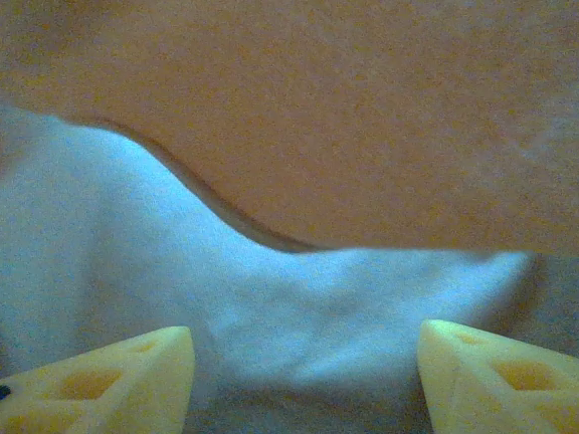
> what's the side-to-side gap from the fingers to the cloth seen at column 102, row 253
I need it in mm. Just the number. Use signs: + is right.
-56
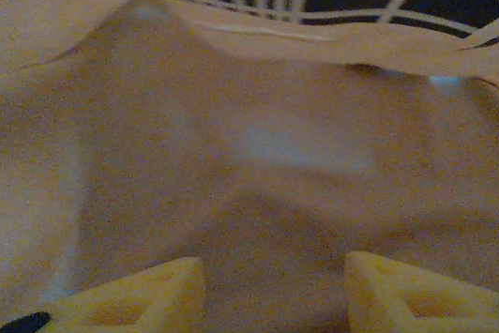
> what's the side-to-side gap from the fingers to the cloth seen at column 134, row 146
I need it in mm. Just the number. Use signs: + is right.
-55
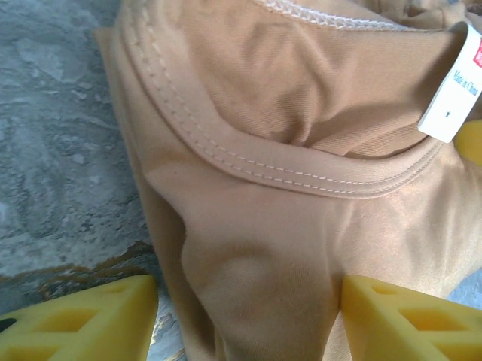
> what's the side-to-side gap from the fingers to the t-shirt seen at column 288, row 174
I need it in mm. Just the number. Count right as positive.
+11
